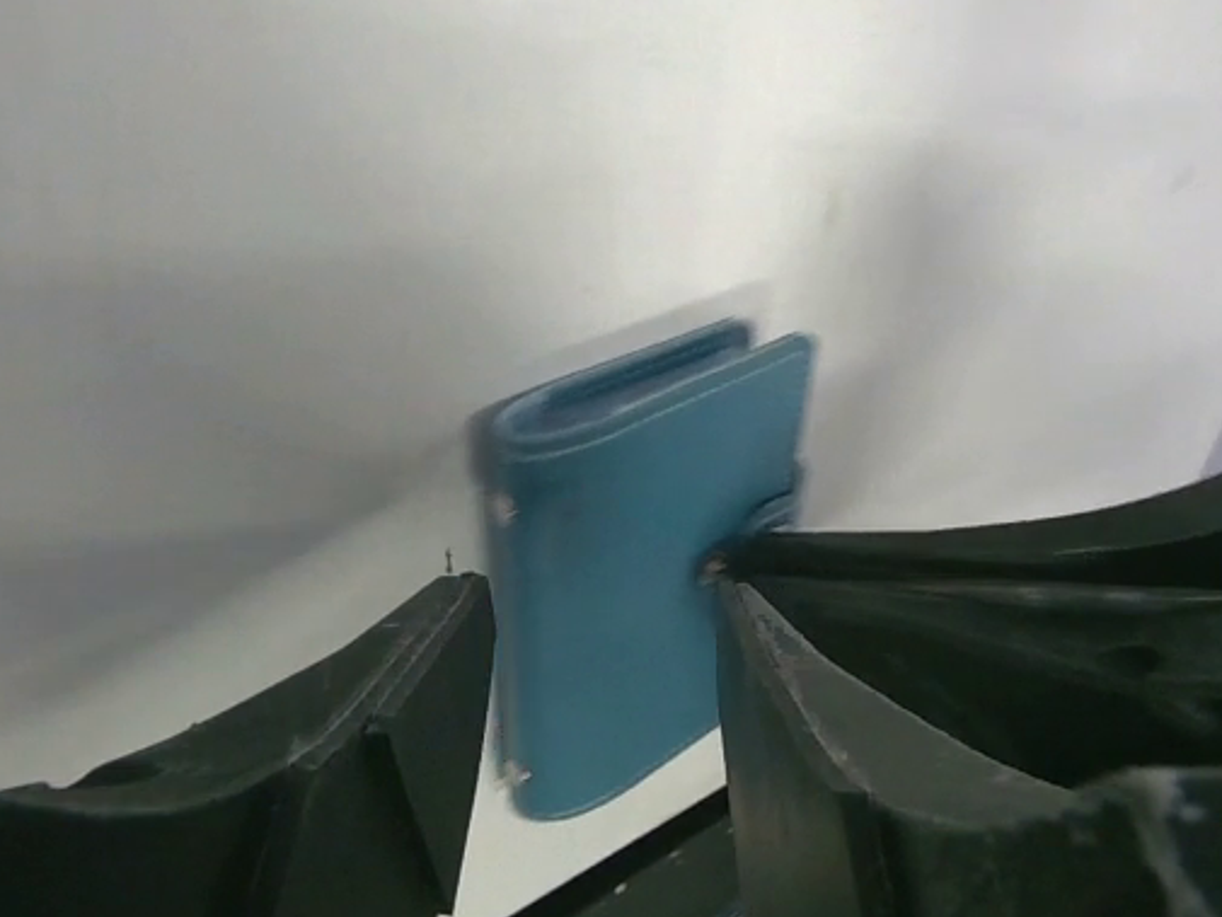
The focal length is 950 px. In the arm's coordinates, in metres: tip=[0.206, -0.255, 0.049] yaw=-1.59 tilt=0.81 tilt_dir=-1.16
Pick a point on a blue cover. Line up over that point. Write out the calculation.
Blue cover: at (649, 456)
Where the gripper would land: (450, 484)
Gap right in the picture: about 0.034 m
Gap up in the picture: about 0.000 m
Picture right, in the arm's axes = (cos(yaw), sin(yaw)) = (cos(-1.59), sin(-1.59)) = (-0.019, -1.000)
Picture up, in the arm's axes = (-sin(yaw), cos(yaw)) = (1.000, -0.019)
Move = gap right * picture right + gap up * picture up = 0.034 * (-0.019, -1.000) + 0.000 * (1.000, -0.019) = (-0.001, -0.034) m
Target = tip + move = (0.206, -0.255) + (-0.001, -0.034) = (0.205, -0.289) m
Distance to move = sqrt((-0.001)^2 + (-0.034)^2) = 0.034 m
Lined up already (within 0.02 m)? 0.034 >= 0.02, so no
